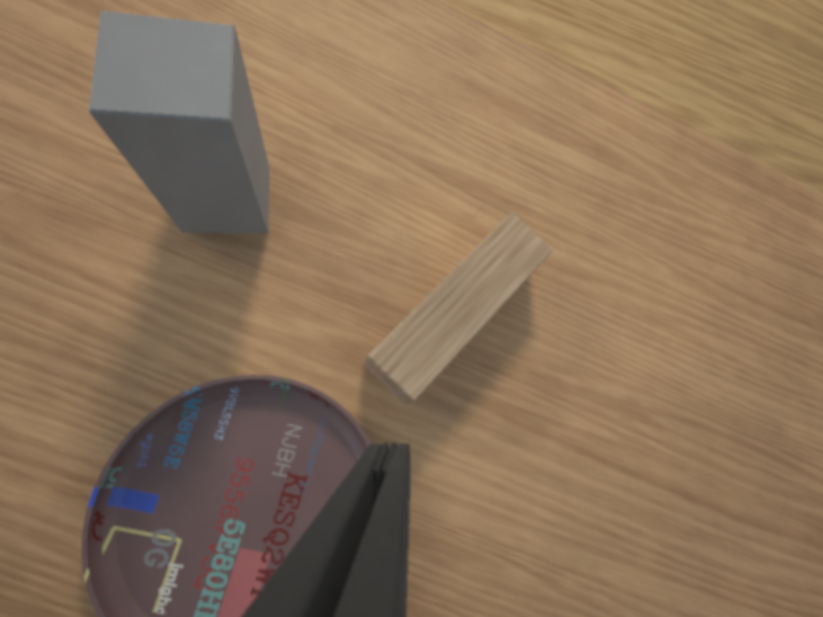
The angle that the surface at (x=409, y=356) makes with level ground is 0°.
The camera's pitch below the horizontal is 74°.
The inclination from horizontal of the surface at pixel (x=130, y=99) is 0°.
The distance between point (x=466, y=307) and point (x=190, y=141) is 15 cm.
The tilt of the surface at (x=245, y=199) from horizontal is 90°.
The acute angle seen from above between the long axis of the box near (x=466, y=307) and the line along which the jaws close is 46°.
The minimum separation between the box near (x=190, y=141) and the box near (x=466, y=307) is 9 cm.
